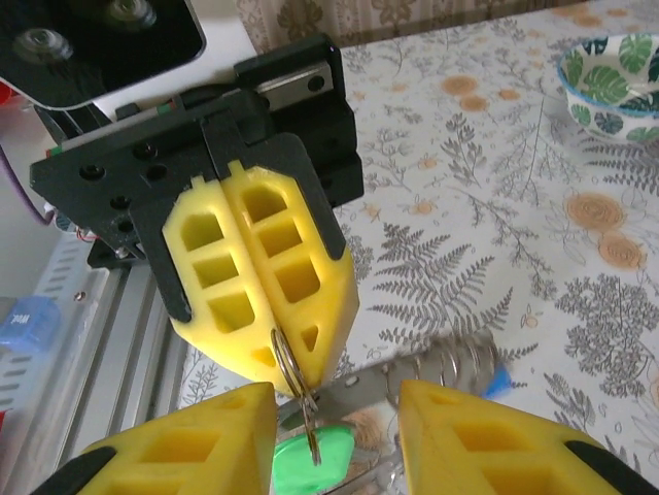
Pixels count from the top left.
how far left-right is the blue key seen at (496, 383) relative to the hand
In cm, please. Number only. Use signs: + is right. +9.9
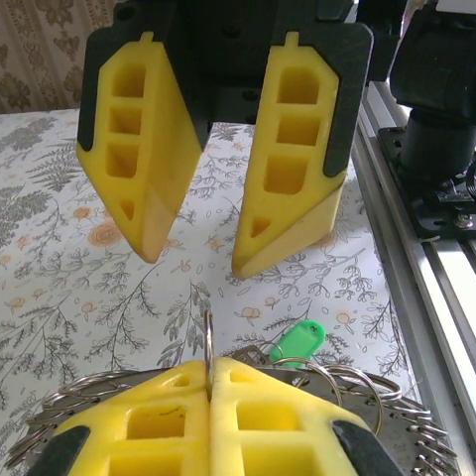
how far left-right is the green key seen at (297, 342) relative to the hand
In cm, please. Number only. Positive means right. +6.3
